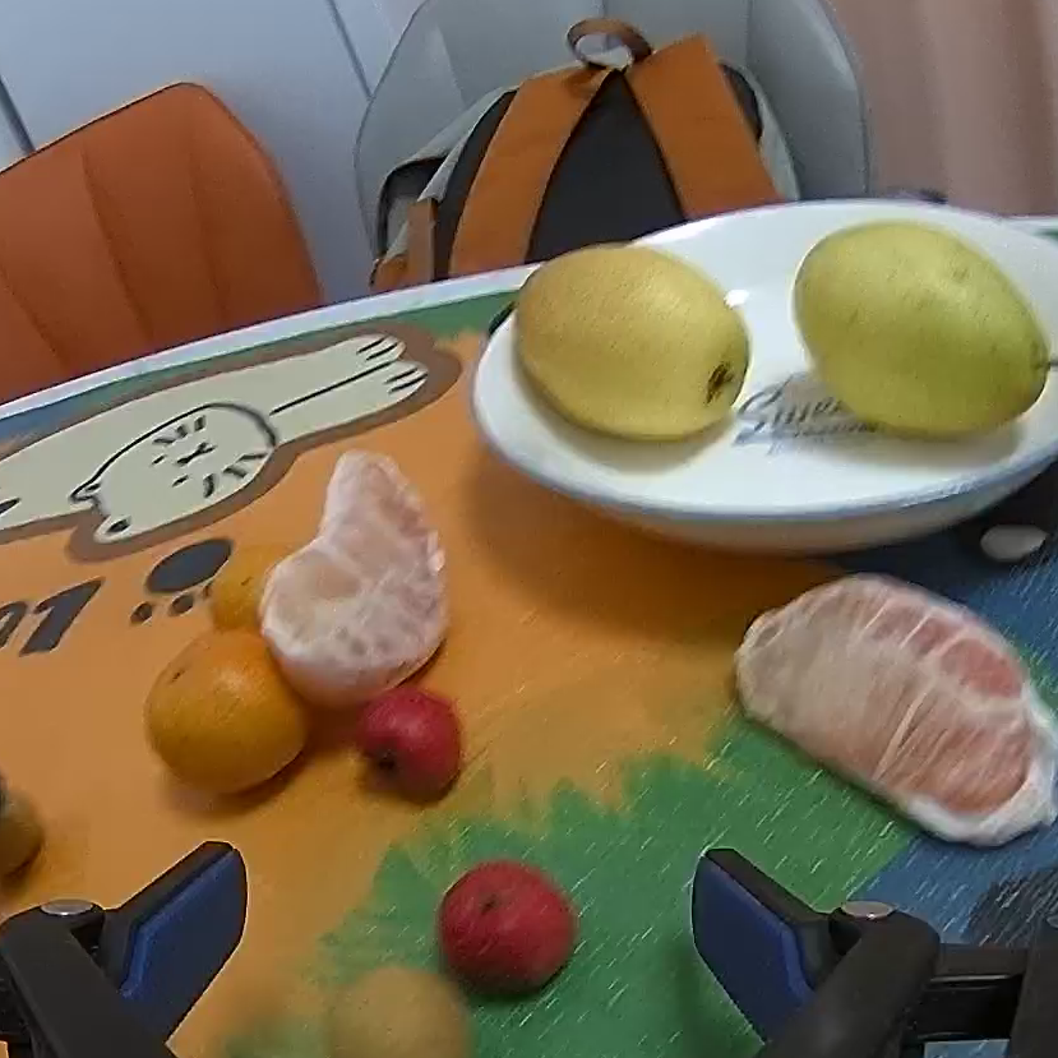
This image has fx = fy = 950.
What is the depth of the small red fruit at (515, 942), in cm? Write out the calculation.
Actual size ≈ 2.7 cm
Edges: (455, 882), (551, 978)
Size in the image = sqrt((551 - 455)^2 + (978 - 882)^2) = 136 px
Distance = focal length * actual size / size in the image = 950 * 2.7 / 136 = 18.9 cm
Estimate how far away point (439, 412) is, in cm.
37.8
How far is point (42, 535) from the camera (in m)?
0.428
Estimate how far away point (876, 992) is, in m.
0.076
